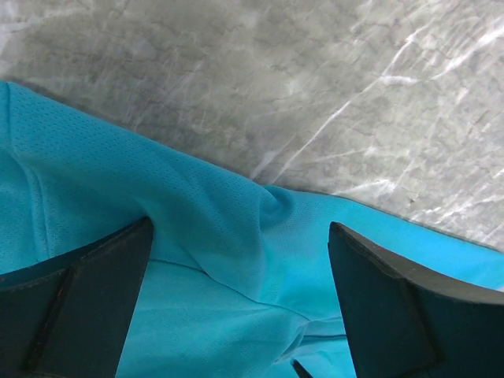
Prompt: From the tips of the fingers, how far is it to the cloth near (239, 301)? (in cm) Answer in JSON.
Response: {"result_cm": 6.4}

